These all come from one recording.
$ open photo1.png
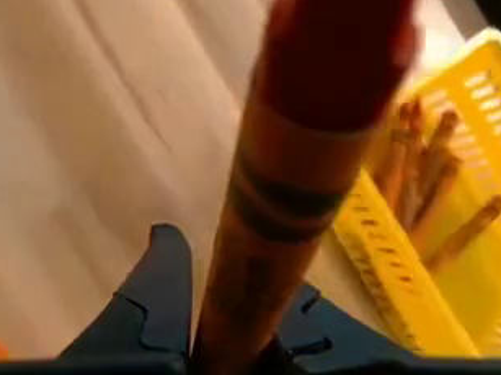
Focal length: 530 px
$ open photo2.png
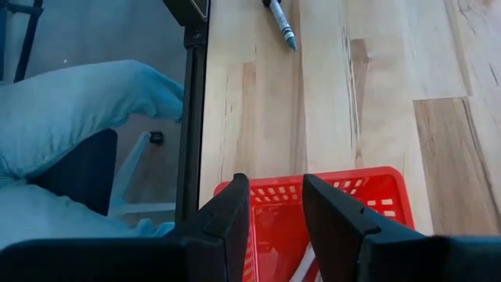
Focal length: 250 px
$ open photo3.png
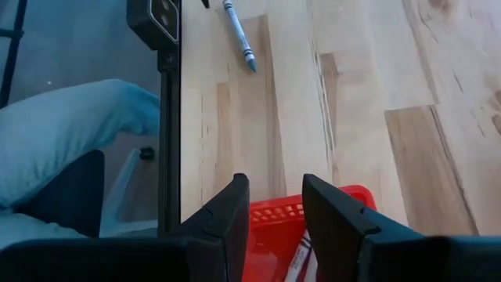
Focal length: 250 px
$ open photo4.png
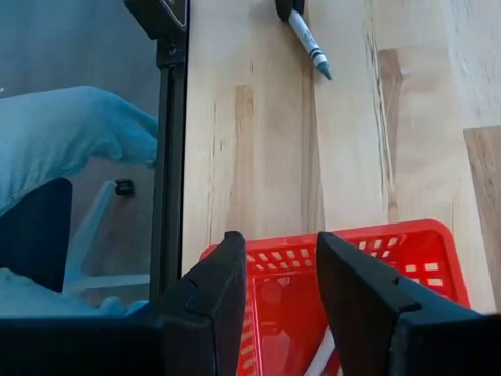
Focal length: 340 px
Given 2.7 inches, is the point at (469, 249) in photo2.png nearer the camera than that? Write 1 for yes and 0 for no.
1

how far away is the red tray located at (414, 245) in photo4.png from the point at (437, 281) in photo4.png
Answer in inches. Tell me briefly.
About 0.7 inches, straight-line.

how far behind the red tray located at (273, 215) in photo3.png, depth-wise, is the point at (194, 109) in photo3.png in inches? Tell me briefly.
2.5 inches.

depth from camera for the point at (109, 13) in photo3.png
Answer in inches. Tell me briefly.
Its depth is about 57.6 inches.

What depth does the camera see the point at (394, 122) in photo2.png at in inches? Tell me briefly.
I'd estimate 8.1 inches.

